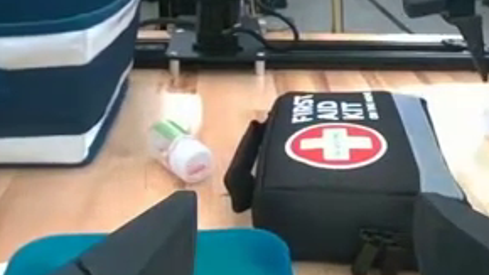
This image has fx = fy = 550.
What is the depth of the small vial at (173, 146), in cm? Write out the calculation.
Real span ~ 6.5 cm
Endpoints: (150, 127), (209, 176)
Apparent span = sqrt((209 - 150)**2 + (176 - 127)**2) = 77 px
Distance from the camera = focal length * real span / apparent span = 550 * 6.5 / 77 = 46.4 cm
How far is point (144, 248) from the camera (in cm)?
7.8
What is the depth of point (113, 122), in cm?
53.8
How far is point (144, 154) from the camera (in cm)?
48.2
